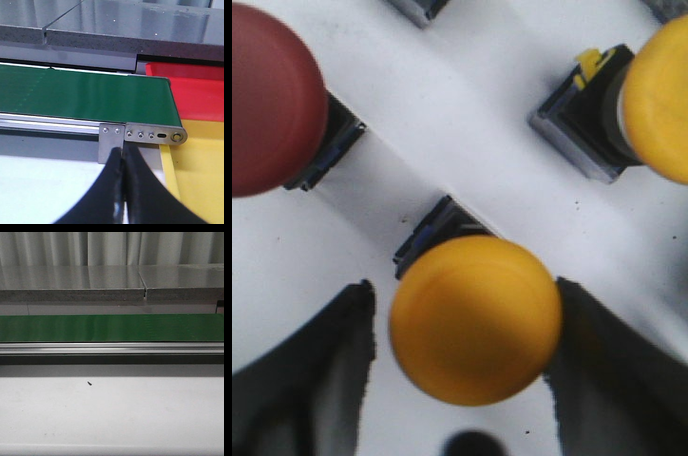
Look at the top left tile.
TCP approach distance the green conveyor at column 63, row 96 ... 9.9 inches
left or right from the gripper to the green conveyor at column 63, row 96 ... Left
